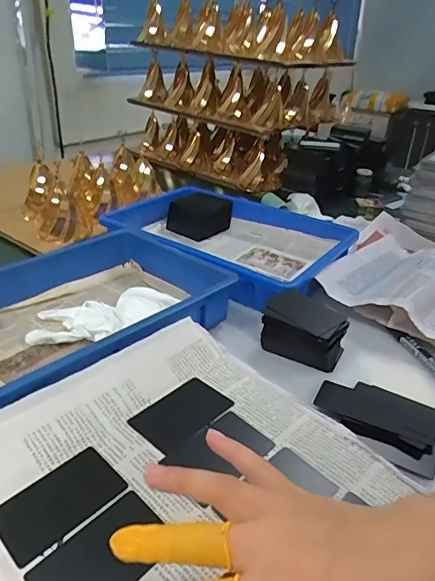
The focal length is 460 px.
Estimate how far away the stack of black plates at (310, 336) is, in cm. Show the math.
Edge pixels: (261, 318), (342, 348)
True size ~ 10.4 cm
Size in pixels = sqrt((342 - 261)**2 + (348 - 318)**2) = 86 px
Distance from the camera = focal length * true size / size in pixels = 460 * 10.4 / 86 = 55.6 cm
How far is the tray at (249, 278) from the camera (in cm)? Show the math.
Edge pixels: (102, 215), (317, 275)
True size ~ 37.5 cm
Size in pixels = sqrt((317 - 102)**2 + (275 - 215)**2) = 223 px
Distance from the camera = focal length * true size / size in pixels = 460 * 37.5 / 223 = 77.4 cm
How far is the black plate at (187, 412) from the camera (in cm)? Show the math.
Edge pixels: (145, 439), (217, 390)
True size ~ 7.9 cm
Size in pixels = sqrt((217 - 145)**2 + (439 - 390)**2) = 87 px
Distance from the camera = focal length * true size / size in pixels = 460 * 7.9 / 87 = 41.8 cm
